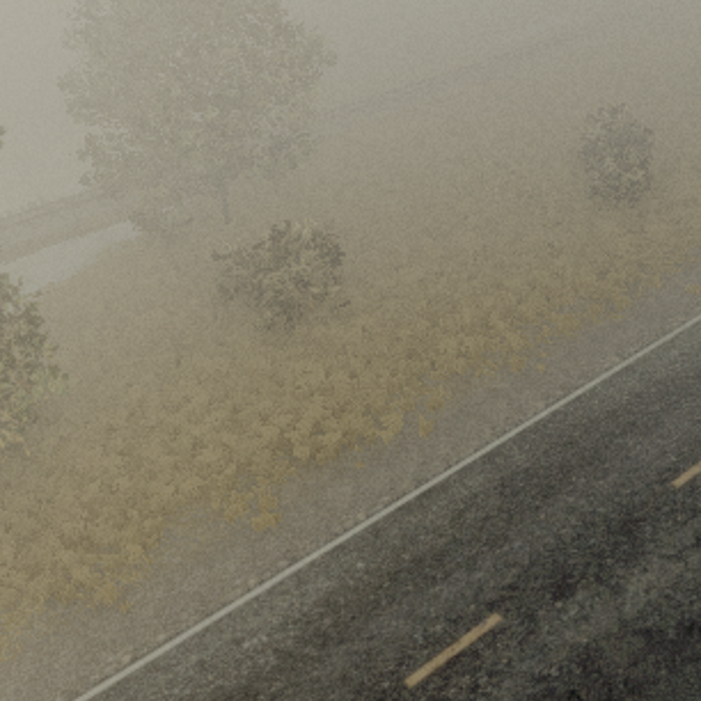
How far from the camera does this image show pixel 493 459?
18412 millimetres

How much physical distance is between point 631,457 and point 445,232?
13.9 m

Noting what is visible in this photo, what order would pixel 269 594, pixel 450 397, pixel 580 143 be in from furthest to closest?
pixel 580 143
pixel 450 397
pixel 269 594

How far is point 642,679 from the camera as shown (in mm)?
13401

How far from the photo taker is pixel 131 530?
17.2 m

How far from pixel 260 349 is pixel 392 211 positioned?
11.5 metres

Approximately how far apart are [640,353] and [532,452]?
5.23 metres

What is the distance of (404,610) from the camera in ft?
49.0

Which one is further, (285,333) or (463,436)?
(285,333)

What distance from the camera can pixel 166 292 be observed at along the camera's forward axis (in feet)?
93.8

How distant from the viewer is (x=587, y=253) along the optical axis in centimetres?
2667

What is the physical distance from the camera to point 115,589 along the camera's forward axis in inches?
631

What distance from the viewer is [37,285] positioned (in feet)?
107

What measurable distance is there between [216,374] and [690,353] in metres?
13.7

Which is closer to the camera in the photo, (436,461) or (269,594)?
(269,594)

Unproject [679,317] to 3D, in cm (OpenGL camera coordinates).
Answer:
(957, 110, -2292)

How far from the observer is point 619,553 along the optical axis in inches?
613

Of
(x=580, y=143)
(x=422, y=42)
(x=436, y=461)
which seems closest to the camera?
(x=436, y=461)

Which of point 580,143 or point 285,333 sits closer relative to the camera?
point 285,333

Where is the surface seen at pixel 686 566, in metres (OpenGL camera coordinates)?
(6.26, -4.03, -15.15)

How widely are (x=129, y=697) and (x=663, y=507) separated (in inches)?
448

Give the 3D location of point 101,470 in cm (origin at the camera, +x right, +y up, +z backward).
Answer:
(-695, -328, -1998)
